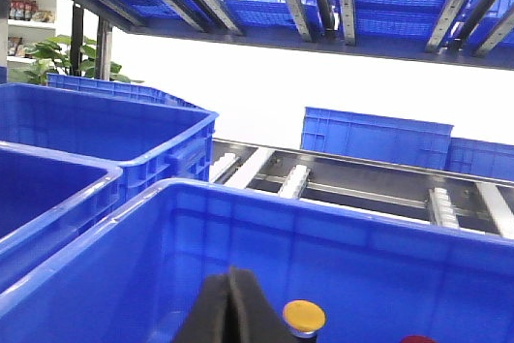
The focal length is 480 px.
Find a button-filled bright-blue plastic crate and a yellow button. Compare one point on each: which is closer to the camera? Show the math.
Button-filled bright-blue plastic crate: pixel (331, 131), depth ≈ 145.1 cm
Yellow button: pixel (303, 315), depth ≈ 43.3 cm
Compare the depths: 43.3 < 145.1
Closer: yellow button
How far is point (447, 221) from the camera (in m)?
0.893
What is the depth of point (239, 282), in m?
0.106
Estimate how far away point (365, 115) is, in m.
1.415
